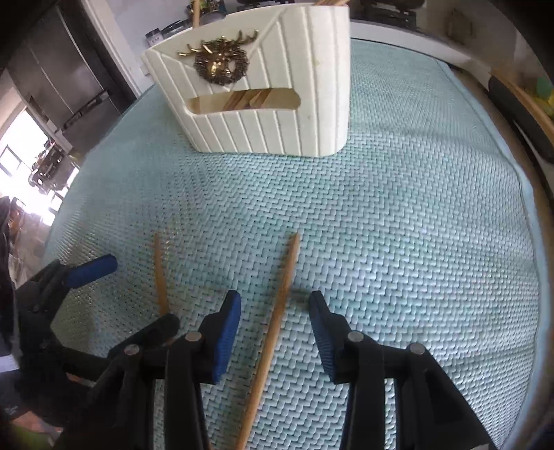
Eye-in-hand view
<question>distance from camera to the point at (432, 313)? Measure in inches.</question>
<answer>It's roughly 4.4 inches from the lens.</answer>
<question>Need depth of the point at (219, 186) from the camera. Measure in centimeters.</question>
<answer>It's about 18.6 centimeters away.</answer>
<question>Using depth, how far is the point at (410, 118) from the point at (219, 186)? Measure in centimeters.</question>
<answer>roughly 23.8 centimeters</answer>
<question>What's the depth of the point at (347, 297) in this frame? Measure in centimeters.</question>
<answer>That's 13.0 centimeters.</answer>
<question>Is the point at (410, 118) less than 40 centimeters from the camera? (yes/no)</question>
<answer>yes</answer>
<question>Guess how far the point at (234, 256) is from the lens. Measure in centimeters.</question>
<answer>Looks like 15.4 centimeters.</answer>
